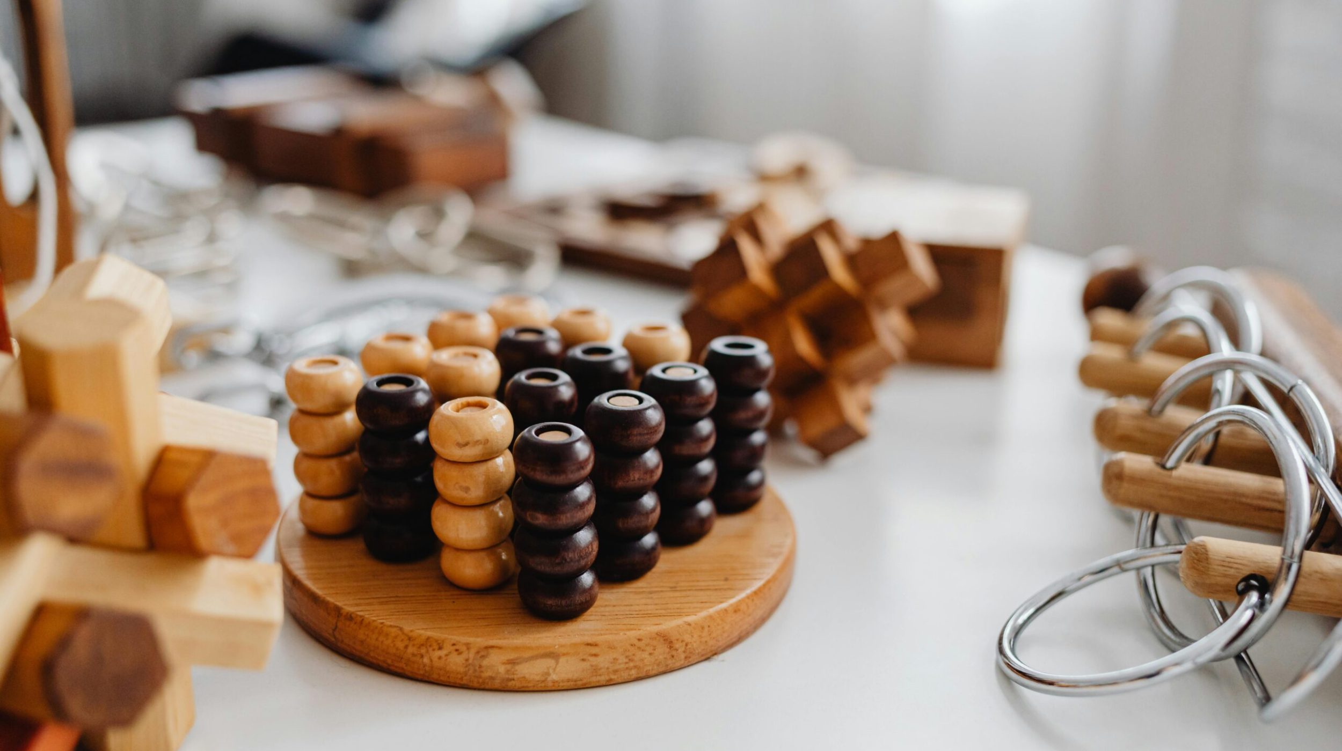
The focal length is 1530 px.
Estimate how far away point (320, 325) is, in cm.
60.5
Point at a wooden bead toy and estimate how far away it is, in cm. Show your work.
Location: (557, 519)
Opposite edges: (552, 422), (559, 618)
Size in pixels = sqrt((559 - 552)^2 + (618 - 422)^2) = 196 px
Physical size ≈ 4.9 cm
Depth = focal length * physical size / size in pixels = 1530 * 4.9 / 196 = 38.3 cm
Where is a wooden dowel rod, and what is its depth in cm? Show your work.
Location: (1196, 492)
Opposite edges: (1102, 478), (1284, 507)
Size in pixels = sqrt((1284 - 1102)^2 + (507 - 478)^2) = 184 px
Physical size ≈ 5.0 cm
Depth = focal length * physical size / size in pixels = 1530 * 5.0 / 184 = 41.6 cm
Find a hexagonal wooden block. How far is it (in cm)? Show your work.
Location: (210, 502)
Opposite edges: (145, 497), (278, 508)
Size in pixels = sqrt((278 - 145)^2 + (508 - 497)^2) = 133 px
Physical size ≈ 2.9 cm
Depth = focal length * physical size / size in pixels = 1530 * 2.9 / 133 = 33.4 cm
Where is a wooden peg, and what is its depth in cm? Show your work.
Location: (1169, 428)
Opposite edges: (1095, 419), (1275, 456)
Size in pixels = sqrt((1275 - 1095)^2 + (456 - 419)^2) = 184 px
Physical size ≈ 5.5 cm
Depth = focal length * physical size / size in pixels = 1530 * 5.5 / 184 = 45.7 cm
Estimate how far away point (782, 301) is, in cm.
54.7
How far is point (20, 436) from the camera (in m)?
0.299
